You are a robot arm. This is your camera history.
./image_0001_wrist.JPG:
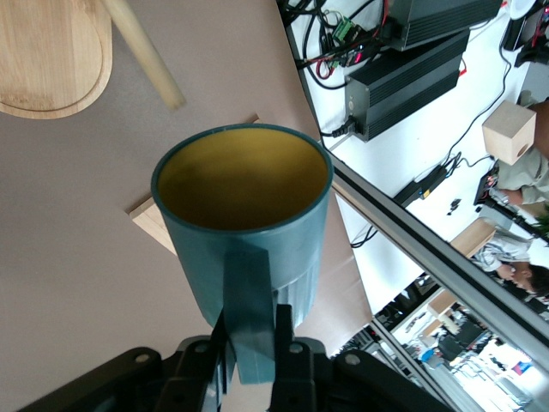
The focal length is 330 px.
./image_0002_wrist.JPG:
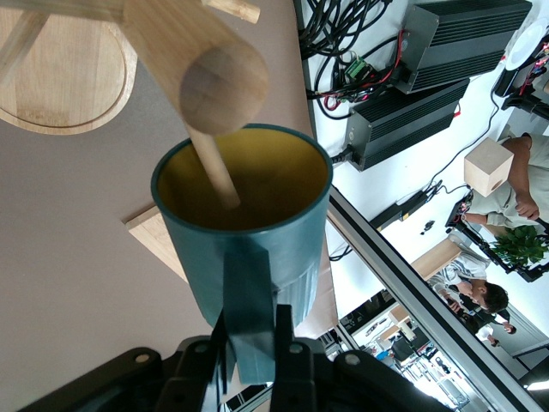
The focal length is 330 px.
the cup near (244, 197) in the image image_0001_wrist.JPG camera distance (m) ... 0.19
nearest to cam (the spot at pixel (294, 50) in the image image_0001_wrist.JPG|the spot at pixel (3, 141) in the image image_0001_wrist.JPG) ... spot at pixel (3, 141) in the image image_0001_wrist.JPG
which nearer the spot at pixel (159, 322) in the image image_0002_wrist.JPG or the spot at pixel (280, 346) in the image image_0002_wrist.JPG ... spot at pixel (280, 346) in the image image_0002_wrist.JPG
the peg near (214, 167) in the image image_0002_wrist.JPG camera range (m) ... 0.14
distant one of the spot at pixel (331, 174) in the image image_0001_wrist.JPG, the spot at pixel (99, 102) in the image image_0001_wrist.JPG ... spot at pixel (99, 102) in the image image_0001_wrist.JPG
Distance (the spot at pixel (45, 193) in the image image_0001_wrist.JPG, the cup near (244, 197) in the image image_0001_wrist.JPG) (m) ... 0.33
